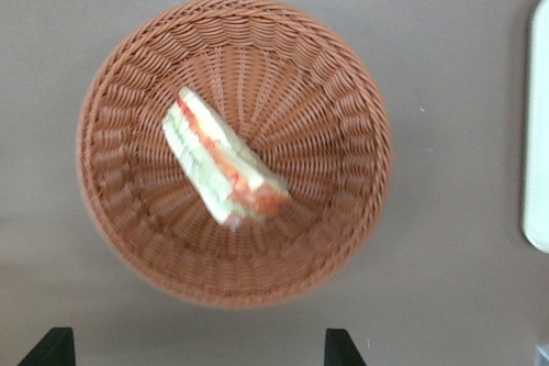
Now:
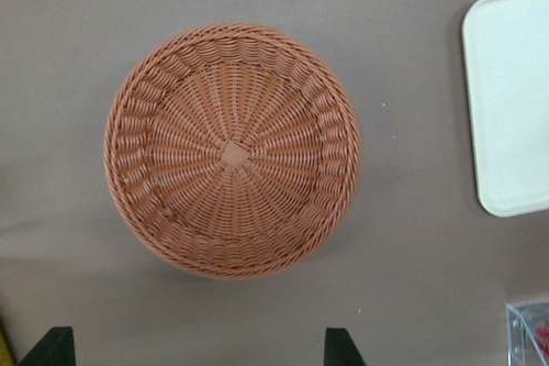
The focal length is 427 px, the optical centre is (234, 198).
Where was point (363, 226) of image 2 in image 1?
[383, 251]
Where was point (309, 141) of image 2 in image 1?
[327, 148]
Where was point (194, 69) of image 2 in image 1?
[193, 52]
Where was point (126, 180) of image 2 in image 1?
[103, 183]
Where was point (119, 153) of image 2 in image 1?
[95, 150]
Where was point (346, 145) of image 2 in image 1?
[374, 160]
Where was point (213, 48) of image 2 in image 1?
[218, 28]
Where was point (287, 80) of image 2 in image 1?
[306, 73]
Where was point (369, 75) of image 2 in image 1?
[408, 72]
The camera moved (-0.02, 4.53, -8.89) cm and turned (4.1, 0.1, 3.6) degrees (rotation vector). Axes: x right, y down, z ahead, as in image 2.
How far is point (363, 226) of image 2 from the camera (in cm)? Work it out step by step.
Match in image 1: (383, 251)
Lens distortion: small
Corrected for the turn = (383, 251) rotated by (-4.1, -0.1, -3.6) degrees = (388, 273)
Shift in y = 273 - 226 = 47 px
Pixels from centre = 273 - 198 = 75 px
Depth = (focal length * move down - pixels from centre * move ahead) / shift = (427 * 4.53 - 75 * (-8.89)) / 47 = (1934.31 - (-666.75)) / 47 = 2601.06 / 47 = 55.3 cm
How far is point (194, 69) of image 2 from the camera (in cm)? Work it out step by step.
Match in image 1: (193, 52)
Lens distortion: small
Corrected for the turn = (193, 52) rotated by (-4.1, -0.1, -3.6) degrees = (185, 88)
Shift in y = 88 - 69 = 19 px
Pixels from centre = 88 - 198 = -110 px
Depth = (focal length * move down - pixels from centre * move ahead) / shift = (427 * 4.53 - (-110) * (-8.89)) / 19 = (1934.31 - 977.9) / 19 = 956.41 / 19 = 50.3 cm
